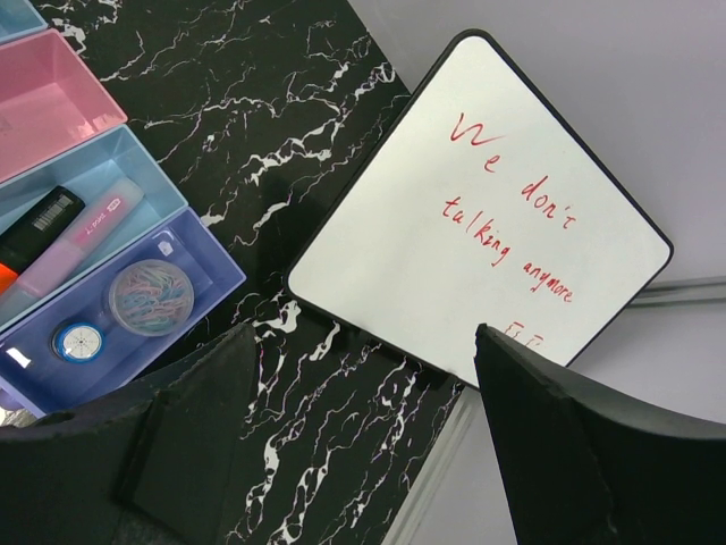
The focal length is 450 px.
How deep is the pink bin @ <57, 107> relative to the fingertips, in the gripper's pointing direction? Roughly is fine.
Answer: 260 millimetres.
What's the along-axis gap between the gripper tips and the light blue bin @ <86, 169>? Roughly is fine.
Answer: 221 millimetres.
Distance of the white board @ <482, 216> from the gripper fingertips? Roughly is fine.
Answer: 346 millimetres.
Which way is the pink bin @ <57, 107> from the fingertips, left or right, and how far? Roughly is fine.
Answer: 253 millimetres to the left.
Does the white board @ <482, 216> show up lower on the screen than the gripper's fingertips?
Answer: No.
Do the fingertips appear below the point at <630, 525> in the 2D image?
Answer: No.
